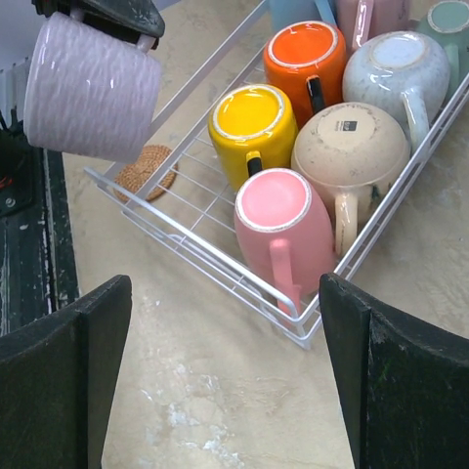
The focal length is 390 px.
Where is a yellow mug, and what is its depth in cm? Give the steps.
Location: (252, 124)
Edges: (215, 149), (293, 115)
Apparent size = sqrt((293 - 215)**2 + (149 - 115)**2) = 85 px
Physical size ~ 7.9 cm
Depth = focal length * physical size / apparent size = 390 * 7.9 / 85 = 36.2 cm
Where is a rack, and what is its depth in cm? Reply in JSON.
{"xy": [185, 207], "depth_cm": 49.8}
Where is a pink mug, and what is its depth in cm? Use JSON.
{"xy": [282, 225], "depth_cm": 27.7}
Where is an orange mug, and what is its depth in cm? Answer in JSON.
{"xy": [306, 54], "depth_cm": 37.9}
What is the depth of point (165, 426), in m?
0.38
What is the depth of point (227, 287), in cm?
42.2
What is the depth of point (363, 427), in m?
0.10
